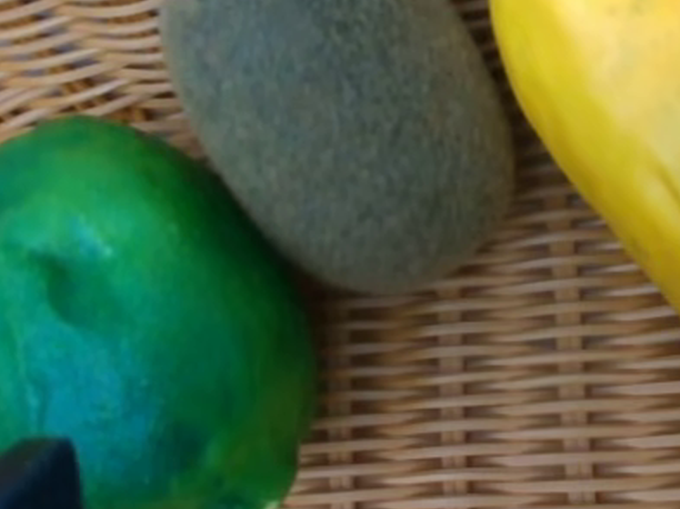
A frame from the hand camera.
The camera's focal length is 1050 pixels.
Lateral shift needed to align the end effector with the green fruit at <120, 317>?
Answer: For the fingers to line up with the green fruit at <120, 317>, the hand should shift 0.050 metres to the left.
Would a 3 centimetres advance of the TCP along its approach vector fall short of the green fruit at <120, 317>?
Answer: Yes
